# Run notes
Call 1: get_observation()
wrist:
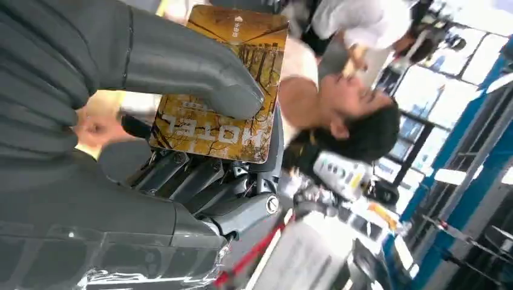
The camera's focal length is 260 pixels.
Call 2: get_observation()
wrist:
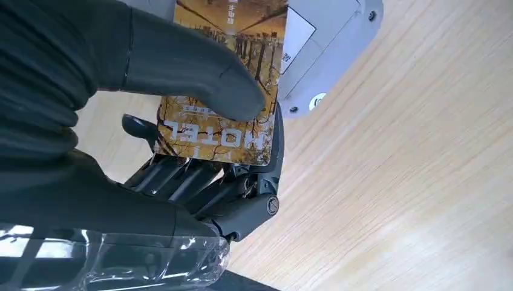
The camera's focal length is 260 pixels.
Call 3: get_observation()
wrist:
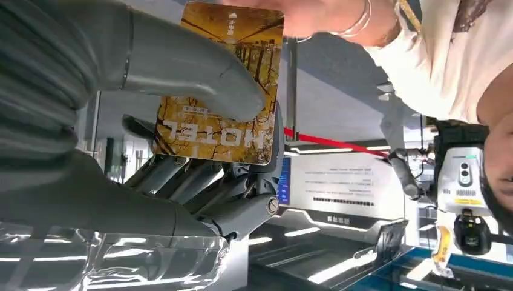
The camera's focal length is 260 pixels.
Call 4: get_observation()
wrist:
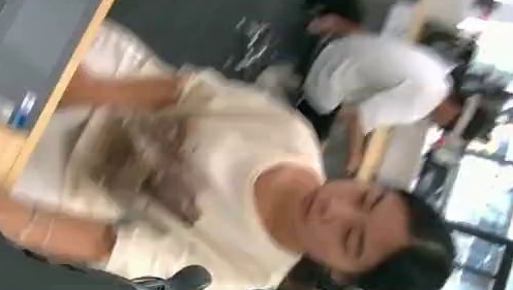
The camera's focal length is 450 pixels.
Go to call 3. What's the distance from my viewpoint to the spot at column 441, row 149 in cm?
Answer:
Close to 157.2cm.
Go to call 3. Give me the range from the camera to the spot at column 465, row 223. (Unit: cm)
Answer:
Close to 151.8cm.
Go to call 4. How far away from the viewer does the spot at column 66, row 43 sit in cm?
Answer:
Roughly 59.2cm.
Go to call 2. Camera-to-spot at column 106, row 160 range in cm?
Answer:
21.2cm, roughly.
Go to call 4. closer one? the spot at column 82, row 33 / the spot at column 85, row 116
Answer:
It's the spot at column 82, row 33.
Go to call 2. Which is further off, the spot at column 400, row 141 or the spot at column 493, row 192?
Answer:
The spot at column 493, row 192 is farther.
